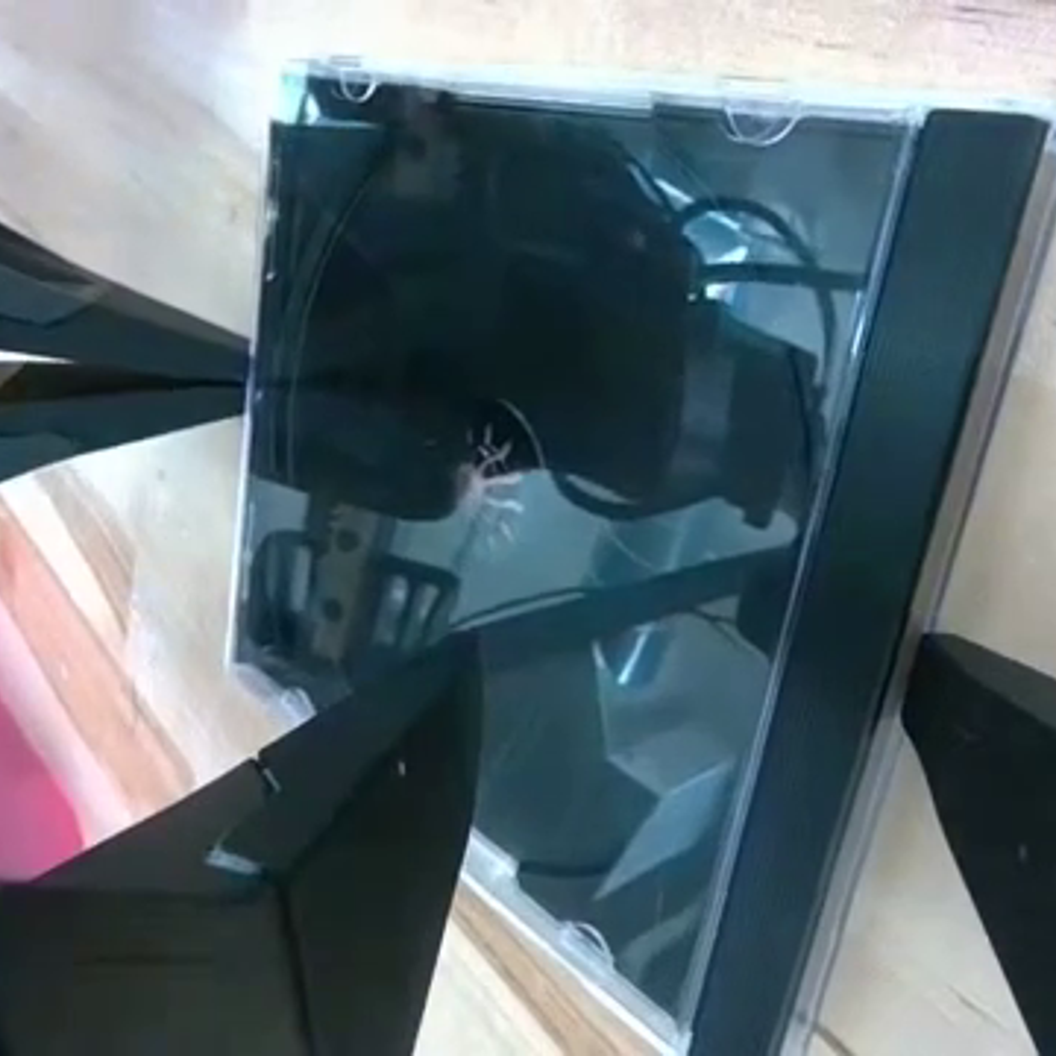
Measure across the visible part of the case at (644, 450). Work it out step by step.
True size ≈ 12.5 cm
Endpoints: (596, 987), (677, 84)
Size in pixels = sqrt((677 - 596)^2 + (987 - 84)^2) = 907 px
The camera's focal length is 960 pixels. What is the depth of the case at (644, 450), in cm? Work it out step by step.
Distance from the camera = focal length * true size / size in pixels = 960 * 12.5 / 907 = 13.2 cm
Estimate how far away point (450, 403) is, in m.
0.15
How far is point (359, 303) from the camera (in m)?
0.16
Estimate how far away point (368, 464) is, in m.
0.17
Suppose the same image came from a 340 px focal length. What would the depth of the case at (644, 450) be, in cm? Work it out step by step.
Distance from the camera = focal length * true size / size in pixels = 340 * 12.5 / 907 = 4.7 cm
